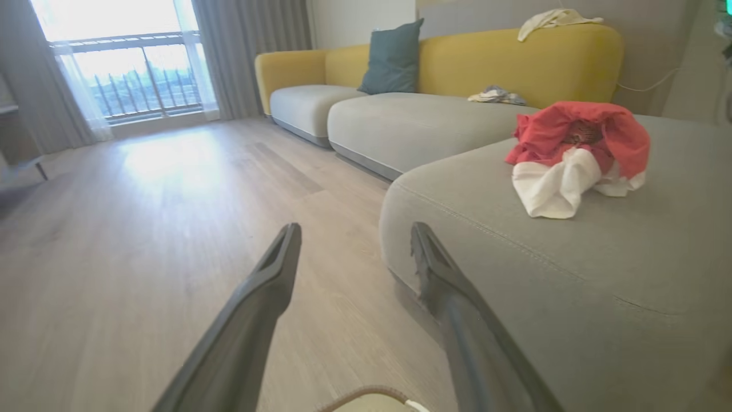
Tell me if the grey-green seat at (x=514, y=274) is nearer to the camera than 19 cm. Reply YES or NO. NO
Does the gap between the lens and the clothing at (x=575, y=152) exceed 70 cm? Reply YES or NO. NO
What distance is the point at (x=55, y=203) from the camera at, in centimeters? 146.3 cm
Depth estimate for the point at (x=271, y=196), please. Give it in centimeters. 138.2 cm
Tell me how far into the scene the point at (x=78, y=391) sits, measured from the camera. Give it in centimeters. 57.1 cm
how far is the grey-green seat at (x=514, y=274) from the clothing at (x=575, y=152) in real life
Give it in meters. 0.210 m
